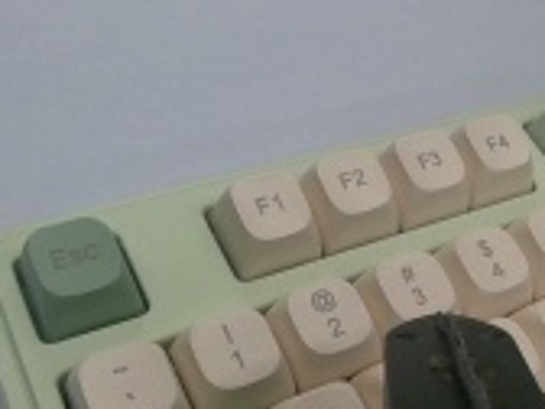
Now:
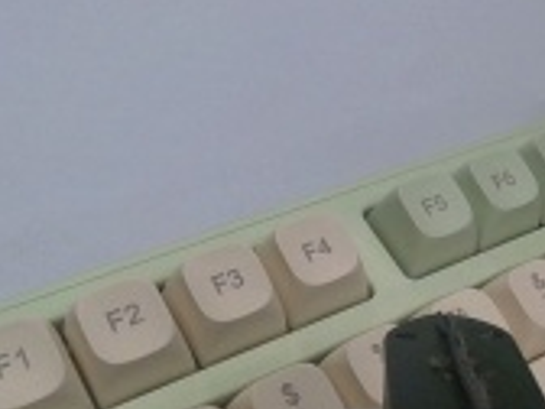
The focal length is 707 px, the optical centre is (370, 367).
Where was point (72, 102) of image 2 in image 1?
[245, 39]
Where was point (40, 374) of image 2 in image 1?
[291, 215]
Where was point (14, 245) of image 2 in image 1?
[208, 149]
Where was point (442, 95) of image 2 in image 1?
out of view
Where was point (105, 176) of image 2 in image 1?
[278, 100]
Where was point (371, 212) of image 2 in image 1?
[530, 125]
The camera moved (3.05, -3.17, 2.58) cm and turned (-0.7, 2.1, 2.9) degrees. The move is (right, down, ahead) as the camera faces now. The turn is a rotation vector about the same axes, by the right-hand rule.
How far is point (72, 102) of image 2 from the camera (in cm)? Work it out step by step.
Same point in image 1: (245, 39)
Lens distortion: small
Corrected for the turn = (245, 39) rotated by (0.7, -2.1, -2.9) degrees = (200, 33)
Shift in x = 200 - 72 = 128 px
Pixels from centre = 200 - 370 = -170 px
Depth = (focal length · move right - pixels from centre · move ahead) / shift = (707 · 3.05 - (-170) · 2.58) / 128 = (2156.35 - (-438.6)) / 128 = 2594.95 / 128 = 20.3 cm
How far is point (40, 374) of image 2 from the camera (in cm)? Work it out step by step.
Same point in image 1: (291, 215)
Lens distortion: small
Corrected for the turn = (291, 215) rotated by (0.7, -2.1, -2.9) degrees = (257, 210)
Shift in x = 257 - 40 = 217 px
Pixels from centre = 257 - 370 = -113 px
Depth = (focal length · move right - pixels from centre · move ahead) / shift = (707 · 3.05 - (-113) · 2.58) / 217 = (2156.35 - (-291.54)) / 217 = 2447.89 / 217 = 11.3 cm
